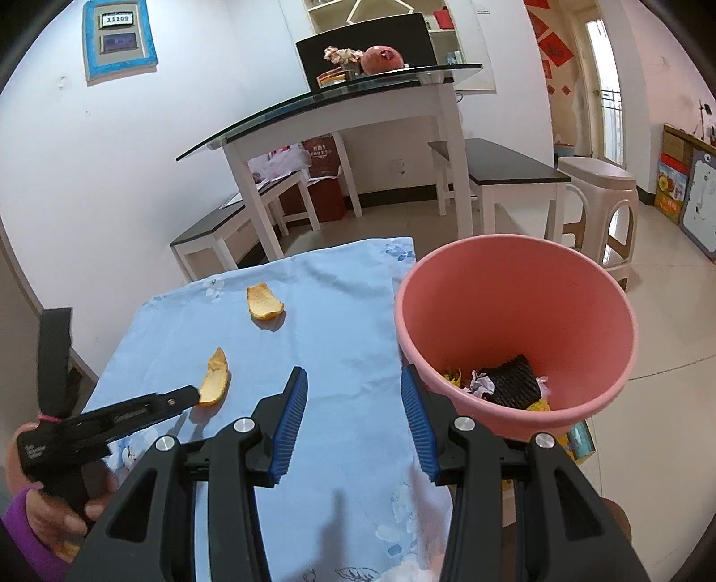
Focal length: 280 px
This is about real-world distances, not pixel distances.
[INFO] dist the spot at pixel (374, 465) to the spot at pixel (389, 436): 23 millimeters
[INFO] viewer distance to the spot at pixel (374, 465): 159 millimeters
[INFO] depth at the spot at pixel (399, 509): 129 millimeters
[INFO] the spot at pixel (447, 309) to the spot at pixel (399, 509) straight line: 214 millimeters
